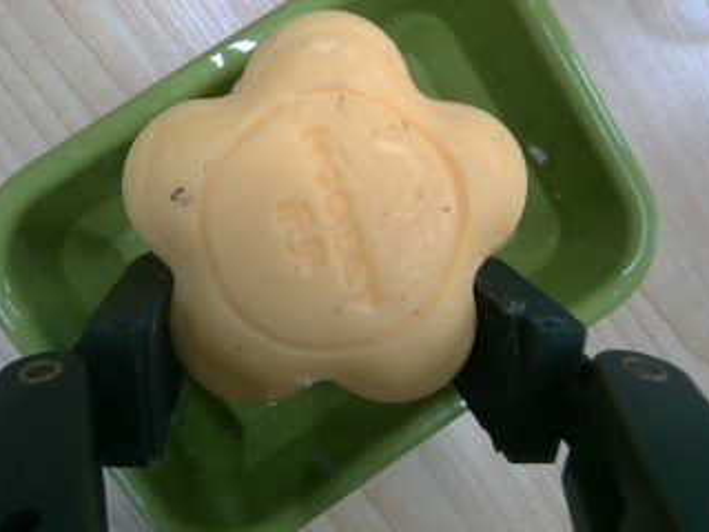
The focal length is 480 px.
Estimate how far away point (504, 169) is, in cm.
7.3
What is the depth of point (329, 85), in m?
0.067
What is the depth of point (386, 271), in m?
0.068
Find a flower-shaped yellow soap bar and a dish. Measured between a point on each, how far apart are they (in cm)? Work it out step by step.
Flower-shaped yellow soap bar: pixel (326, 189), depth ≈ 6.5 cm
Dish: pixel (490, 56), depth ≈ 10.5 cm
Offset across the image ≈ 5.3 cm
Depth offset = 10.5 - 6.5 = 4.0 cm
Distance = √(offset across the image² + depth offset²) = √(5.3² + 4.0²) = 6.6 cm
